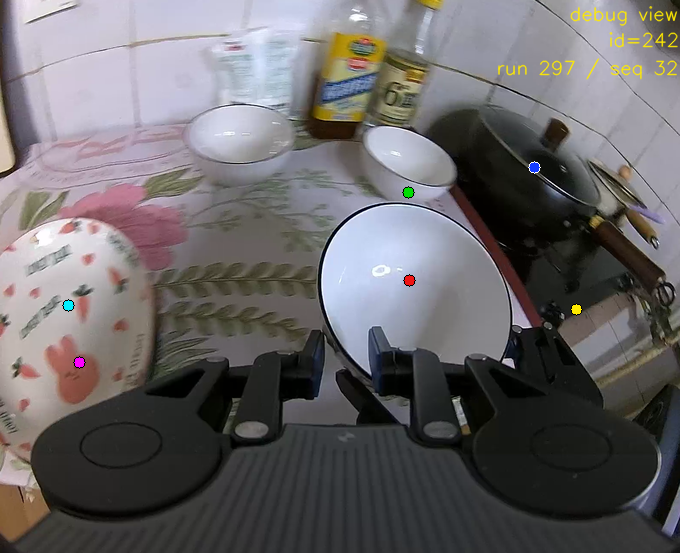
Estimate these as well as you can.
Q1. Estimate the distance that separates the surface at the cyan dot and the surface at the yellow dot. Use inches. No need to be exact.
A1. approx 30 inches

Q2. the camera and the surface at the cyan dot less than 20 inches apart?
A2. Yes.

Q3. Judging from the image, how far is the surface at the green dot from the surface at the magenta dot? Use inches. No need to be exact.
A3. Just about 14 inches.

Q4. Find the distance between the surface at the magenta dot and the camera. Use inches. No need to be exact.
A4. Roughly 7 inches from the viewpoint.

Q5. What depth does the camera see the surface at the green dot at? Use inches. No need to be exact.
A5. 13 inches.

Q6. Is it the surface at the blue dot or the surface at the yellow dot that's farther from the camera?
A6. The surface at the yellow dot, by depth.

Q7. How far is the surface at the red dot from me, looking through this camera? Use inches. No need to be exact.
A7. It's about 8 inches away.

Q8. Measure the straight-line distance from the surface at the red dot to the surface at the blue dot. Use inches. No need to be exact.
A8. It comes to 12 inches.

